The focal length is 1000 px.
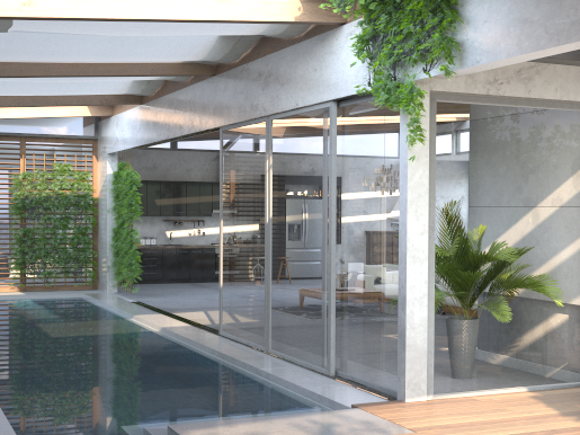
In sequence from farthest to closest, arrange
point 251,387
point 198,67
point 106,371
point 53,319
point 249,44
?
1. point 53,319
2. point 198,67
3. point 249,44
4. point 106,371
5. point 251,387

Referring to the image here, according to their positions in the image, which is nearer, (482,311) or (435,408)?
(435,408)

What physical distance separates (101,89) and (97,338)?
4.49 metres

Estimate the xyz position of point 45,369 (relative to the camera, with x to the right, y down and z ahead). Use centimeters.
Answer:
(-258, 162, 1091)

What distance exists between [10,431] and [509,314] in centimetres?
427

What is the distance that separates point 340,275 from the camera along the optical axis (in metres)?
9.89

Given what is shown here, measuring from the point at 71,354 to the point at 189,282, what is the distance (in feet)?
35.6

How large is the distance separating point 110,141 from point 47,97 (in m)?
2.97

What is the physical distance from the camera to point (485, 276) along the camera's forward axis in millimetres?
8743

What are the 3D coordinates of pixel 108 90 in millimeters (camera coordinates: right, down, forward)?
(-2845, -2000, 16226)

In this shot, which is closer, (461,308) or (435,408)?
(435,408)

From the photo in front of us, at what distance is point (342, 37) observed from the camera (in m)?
9.62

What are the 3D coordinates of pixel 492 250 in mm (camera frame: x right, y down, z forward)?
(1803, 295, 8765)

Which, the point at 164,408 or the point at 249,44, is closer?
the point at 164,408

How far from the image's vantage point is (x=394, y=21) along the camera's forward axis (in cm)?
826

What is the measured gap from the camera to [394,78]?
27.4 feet

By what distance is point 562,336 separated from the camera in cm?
905

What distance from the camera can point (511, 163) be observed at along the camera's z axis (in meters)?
8.83

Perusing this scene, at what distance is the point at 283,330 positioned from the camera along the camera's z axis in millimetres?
11124

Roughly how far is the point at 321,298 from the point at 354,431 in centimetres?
289

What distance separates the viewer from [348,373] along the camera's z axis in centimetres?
970

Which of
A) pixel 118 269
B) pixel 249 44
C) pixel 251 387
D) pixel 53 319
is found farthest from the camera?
pixel 118 269

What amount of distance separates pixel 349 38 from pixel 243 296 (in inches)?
178
